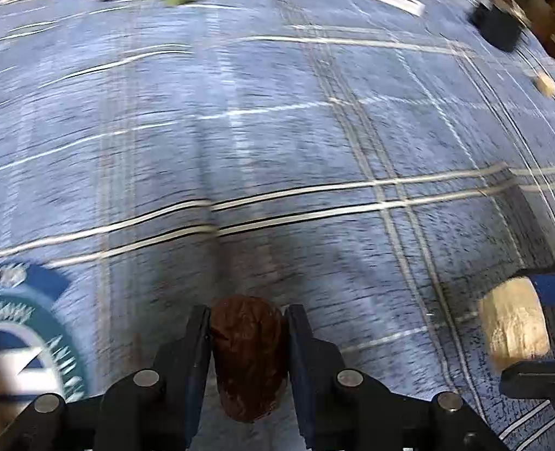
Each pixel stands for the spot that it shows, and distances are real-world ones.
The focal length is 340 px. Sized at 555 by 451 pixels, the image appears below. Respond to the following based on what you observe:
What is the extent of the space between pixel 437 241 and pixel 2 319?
241 millimetres

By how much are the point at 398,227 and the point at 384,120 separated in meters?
0.083

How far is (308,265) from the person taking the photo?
0.160m

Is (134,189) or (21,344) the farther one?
(134,189)

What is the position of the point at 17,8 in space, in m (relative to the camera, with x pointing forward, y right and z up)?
(0.293, -0.361, 0.316)

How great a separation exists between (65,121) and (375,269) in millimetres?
220

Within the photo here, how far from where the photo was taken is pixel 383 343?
14.3 cm

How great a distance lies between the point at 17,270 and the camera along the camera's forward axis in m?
0.142

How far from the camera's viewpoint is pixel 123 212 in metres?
0.165

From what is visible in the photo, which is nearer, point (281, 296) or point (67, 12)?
point (281, 296)

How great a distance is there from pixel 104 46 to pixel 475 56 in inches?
14.44

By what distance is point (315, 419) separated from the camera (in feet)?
0.227

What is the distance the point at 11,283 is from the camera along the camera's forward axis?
5.45 inches

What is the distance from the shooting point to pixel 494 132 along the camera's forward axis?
0.740 feet

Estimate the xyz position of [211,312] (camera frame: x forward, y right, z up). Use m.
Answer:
(0.109, -0.022, -0.029)

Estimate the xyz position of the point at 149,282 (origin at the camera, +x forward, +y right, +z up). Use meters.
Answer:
(0.148, -0.059, -0.027)

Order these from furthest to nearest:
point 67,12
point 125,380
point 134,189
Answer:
point 67,12
point 134,189
point 125,380

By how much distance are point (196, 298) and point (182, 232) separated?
0.035 metres

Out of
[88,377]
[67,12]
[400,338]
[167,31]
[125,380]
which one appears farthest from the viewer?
[67,12]

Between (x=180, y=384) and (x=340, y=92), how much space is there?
0.695 feet

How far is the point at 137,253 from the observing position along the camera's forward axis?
154mm

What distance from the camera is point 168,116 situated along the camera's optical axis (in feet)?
0.653

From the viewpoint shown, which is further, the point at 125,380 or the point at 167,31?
the point at 167,31
